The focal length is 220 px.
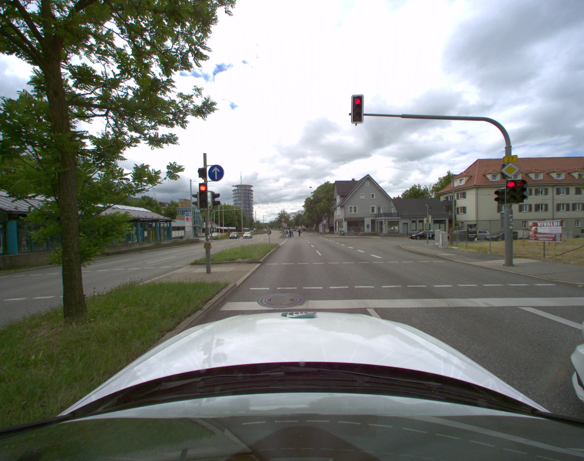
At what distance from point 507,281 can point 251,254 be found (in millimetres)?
9665

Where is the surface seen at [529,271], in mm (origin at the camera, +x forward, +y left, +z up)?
(7226, -7731, -1389)

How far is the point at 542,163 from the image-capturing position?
140 ft

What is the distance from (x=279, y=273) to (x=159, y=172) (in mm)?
4826

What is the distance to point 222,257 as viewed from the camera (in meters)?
10.8

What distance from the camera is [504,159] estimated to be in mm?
8279

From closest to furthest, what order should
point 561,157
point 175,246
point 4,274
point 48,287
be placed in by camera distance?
point 48,287 → point 4,274 → point 175,246 → point 561,157

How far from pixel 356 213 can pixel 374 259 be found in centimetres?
3375

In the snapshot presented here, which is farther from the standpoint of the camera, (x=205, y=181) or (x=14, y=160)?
(x=205, y=181)

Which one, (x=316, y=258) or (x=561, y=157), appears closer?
(x=316, y=258)

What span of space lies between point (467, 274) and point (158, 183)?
8.97 m

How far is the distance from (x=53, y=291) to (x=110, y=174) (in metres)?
4.85

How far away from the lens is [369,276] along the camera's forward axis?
6.97 m

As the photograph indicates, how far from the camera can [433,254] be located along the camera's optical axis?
39.1 ft

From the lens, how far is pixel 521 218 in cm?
3949

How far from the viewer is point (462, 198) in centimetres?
4262

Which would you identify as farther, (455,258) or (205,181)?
(455,258)

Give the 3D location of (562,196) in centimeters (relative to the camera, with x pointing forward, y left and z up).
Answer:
(3948, -4821, 591)

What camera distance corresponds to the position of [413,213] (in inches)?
1568

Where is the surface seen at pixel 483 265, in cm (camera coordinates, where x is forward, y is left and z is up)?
(875, -752, -142)

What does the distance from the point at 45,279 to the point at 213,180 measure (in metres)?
7.57

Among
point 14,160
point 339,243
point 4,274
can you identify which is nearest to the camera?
point 14,160

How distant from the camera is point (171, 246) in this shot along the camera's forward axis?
2609 cm
